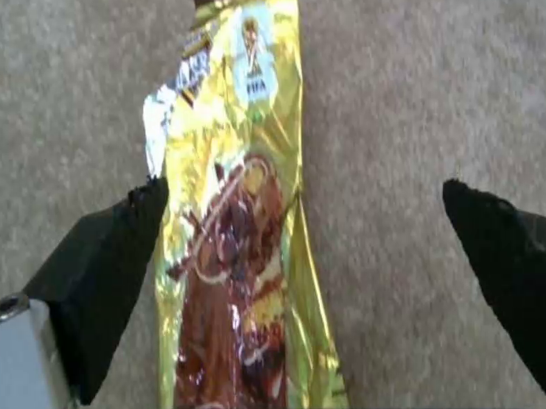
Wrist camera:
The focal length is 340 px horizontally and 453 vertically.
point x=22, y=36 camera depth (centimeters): 16.6
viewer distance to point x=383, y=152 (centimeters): 17.4
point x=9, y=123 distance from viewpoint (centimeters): 15.8
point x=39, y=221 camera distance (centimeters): 15.0
